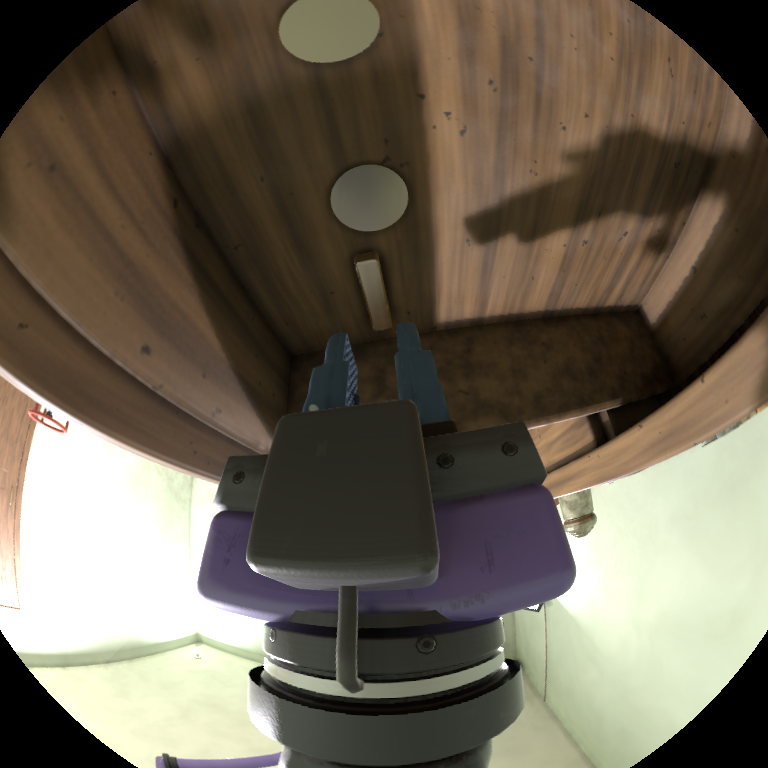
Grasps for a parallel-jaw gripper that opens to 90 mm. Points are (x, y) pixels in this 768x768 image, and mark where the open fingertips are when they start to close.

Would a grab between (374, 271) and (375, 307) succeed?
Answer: No

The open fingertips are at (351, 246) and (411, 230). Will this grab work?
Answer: No

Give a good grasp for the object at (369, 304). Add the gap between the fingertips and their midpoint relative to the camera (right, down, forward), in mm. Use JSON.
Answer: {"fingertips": [[351, 294], [398, 286]], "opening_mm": 40, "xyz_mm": [-8, -78, 220]}

